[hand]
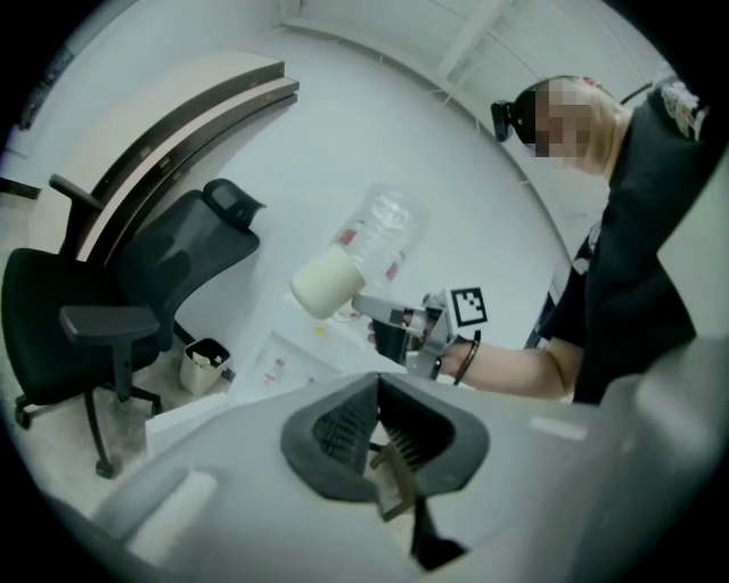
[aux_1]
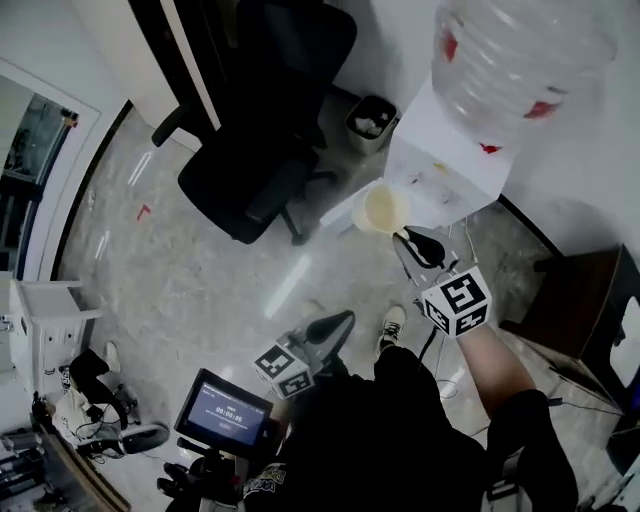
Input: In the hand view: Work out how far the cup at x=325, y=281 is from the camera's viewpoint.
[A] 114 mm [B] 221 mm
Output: [B] 221 mm
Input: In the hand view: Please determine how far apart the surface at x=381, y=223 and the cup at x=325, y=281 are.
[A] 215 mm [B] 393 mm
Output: [B] 393 mm
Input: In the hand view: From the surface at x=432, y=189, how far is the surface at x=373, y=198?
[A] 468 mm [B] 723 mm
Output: [B] 723 mm
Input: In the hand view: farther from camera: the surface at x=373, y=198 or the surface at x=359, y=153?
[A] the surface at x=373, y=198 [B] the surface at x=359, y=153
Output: [B] the surface at x=359, y=153
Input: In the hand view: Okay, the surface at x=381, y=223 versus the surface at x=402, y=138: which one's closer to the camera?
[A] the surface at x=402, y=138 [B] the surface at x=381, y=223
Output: [B] the surface at x=381, y=223
